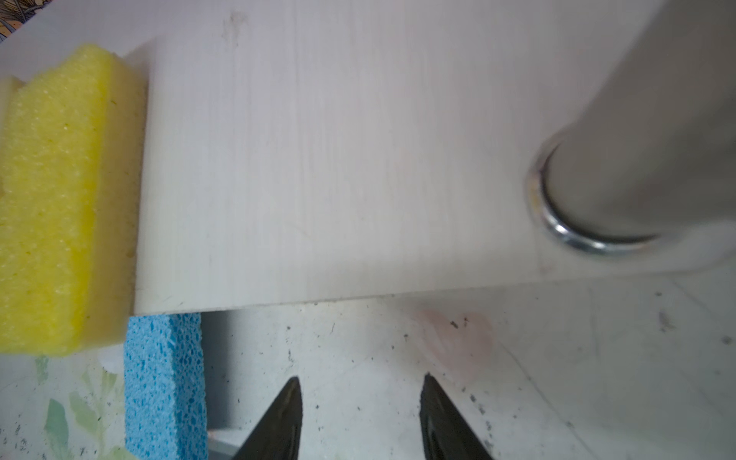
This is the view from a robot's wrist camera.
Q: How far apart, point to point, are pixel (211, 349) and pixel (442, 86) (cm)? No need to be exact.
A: About 19cm apart.
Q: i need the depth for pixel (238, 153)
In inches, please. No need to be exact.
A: 4in, roughly.
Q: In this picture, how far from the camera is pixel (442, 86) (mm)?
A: It's 77mm away.
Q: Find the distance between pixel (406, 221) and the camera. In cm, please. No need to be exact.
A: 8cm, roughly.
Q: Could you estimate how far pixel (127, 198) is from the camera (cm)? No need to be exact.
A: 11cm, roughly.
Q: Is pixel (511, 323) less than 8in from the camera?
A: yes
